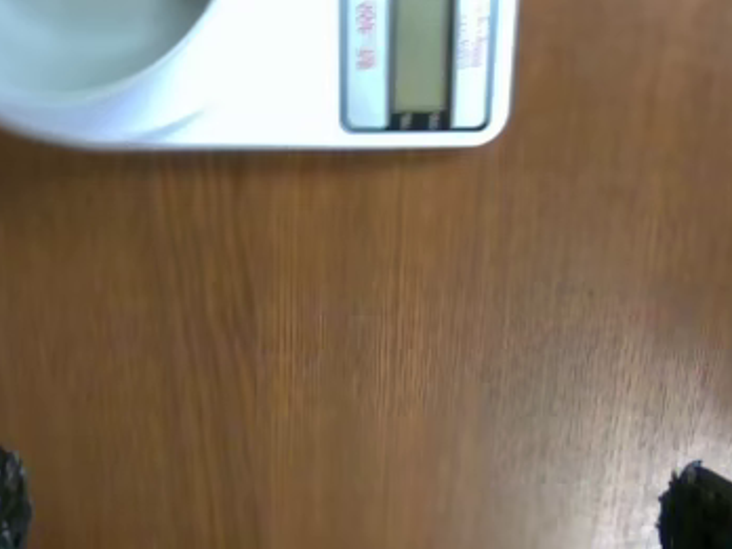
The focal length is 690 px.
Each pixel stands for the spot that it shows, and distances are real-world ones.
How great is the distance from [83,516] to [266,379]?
0.403 feet

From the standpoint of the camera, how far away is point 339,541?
1.110 ft

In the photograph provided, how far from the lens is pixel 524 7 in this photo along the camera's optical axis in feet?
0.837

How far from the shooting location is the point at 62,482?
1.089 feet

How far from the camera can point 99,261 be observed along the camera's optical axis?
0.294 m

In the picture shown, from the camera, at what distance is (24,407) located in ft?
1.046

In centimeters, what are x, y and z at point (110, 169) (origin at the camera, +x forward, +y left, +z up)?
(28.0, 10.6, 4.4)

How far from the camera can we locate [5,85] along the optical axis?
19.3cm

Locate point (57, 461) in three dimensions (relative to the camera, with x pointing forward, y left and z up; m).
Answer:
(0.328, 0.149, -0.090)

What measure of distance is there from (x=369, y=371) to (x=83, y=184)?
14.6cm

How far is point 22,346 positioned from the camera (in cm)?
30.8

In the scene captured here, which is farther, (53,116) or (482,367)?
(482,367)

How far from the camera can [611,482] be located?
323 millimetres

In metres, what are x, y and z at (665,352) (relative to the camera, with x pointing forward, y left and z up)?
(0.300, -0.131, -0.034)

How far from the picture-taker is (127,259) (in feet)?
0.961

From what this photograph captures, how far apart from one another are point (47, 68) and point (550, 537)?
296 mm

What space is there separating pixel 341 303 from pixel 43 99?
0.485ft

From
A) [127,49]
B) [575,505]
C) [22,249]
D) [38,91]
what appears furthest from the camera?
[575,505]

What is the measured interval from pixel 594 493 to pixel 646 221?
0.133 meters

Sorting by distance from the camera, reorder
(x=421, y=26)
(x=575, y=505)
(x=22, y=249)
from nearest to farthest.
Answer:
(x=421, y=26) → (x=22, y=249) → (x=575, y=505)

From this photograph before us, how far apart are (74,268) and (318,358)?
11.3 cm

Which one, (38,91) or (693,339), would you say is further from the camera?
(693,339)

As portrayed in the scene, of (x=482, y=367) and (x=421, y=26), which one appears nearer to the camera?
(x=421, y=26)
